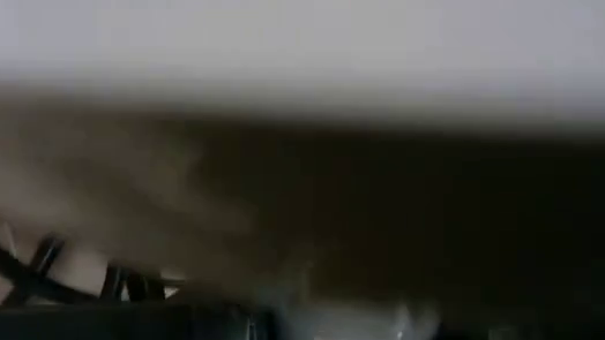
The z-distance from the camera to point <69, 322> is 0.04 m.
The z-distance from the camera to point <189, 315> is 0.04 m.
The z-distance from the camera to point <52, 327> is 0.04 m.
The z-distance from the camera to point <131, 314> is 0.03 m.
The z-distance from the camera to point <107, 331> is 0.04 m.
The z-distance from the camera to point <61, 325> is 0.04 m.
